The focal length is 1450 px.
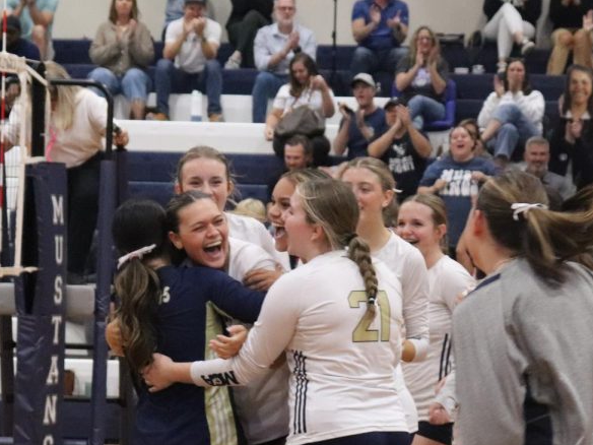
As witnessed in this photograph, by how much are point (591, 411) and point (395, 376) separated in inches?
52.2

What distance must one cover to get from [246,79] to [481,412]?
484 inches

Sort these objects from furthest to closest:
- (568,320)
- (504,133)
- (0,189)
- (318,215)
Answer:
(504,133) > (0,189) > (318,215) > (568,320)

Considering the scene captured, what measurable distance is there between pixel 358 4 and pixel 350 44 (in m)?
1.17

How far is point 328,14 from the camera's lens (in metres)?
17.0

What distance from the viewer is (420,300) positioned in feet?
17.0

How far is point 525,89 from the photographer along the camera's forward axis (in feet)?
44.8

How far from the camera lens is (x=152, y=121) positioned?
14.5 m

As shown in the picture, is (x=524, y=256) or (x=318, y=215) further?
(x=318, y=215)

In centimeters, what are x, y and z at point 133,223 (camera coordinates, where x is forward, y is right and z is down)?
(464, -52, 0)

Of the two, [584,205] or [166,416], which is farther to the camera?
[166,416]

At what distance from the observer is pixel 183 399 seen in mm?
4519

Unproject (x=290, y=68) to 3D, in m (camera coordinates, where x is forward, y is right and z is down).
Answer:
(13.82, -0.05, -1.46)

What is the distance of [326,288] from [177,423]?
2.25 feet

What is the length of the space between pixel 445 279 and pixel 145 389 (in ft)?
5.02

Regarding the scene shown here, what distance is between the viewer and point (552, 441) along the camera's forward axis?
3.31 metres

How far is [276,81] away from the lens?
583 inches

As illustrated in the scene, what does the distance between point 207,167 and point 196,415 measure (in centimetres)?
118

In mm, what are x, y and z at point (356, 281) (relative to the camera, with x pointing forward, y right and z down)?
(4294, 180, 177)

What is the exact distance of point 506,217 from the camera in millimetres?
3557

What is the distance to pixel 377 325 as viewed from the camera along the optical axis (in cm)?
432

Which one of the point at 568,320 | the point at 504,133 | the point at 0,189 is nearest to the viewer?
the point at 568,320

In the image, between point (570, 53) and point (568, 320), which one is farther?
point (570, 53)
